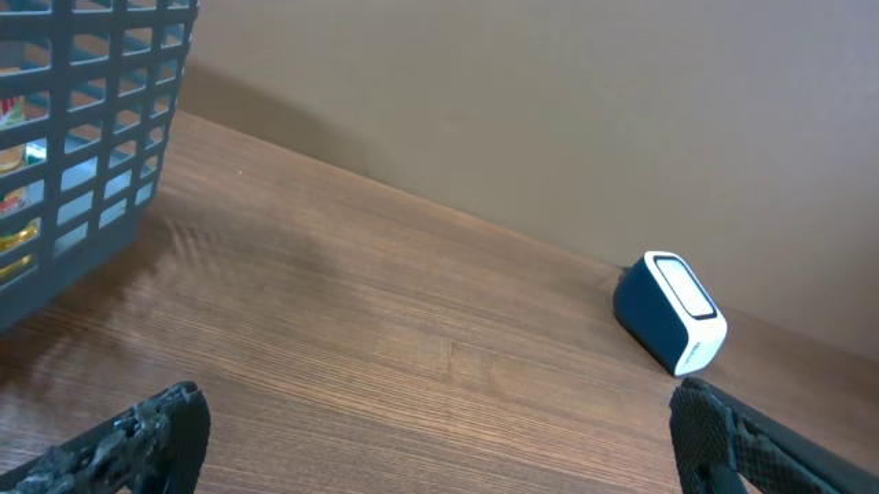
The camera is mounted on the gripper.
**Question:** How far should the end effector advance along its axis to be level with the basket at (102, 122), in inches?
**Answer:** The basket at (102, 122) is 6.6 in ahead.

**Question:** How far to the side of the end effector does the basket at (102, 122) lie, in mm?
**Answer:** Close to 179 mm left.

